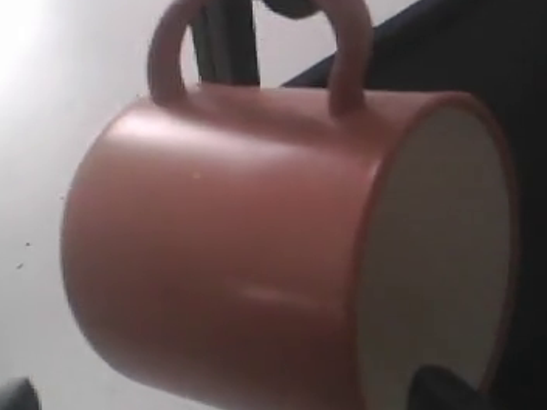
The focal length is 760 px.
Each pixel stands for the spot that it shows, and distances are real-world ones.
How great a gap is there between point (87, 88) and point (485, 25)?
260 millimetres

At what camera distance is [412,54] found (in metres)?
0.47

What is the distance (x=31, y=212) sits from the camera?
0.45m

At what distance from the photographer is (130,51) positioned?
54.2cm

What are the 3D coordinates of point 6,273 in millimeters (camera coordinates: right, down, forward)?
(-149, 38, 416)

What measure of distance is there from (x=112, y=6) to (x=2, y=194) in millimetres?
194

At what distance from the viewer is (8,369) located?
37.8cm

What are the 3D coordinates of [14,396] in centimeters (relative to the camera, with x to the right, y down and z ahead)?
(-3.5, 2.6, 10.0)

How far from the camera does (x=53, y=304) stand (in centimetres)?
40.3

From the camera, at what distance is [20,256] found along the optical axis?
1.392 feet

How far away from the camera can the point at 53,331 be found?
0.39 m

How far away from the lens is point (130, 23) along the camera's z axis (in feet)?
1.85

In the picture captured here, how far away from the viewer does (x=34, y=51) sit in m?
0.55

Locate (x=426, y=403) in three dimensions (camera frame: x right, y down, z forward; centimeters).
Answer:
(2.2, 2.9, 11.2)
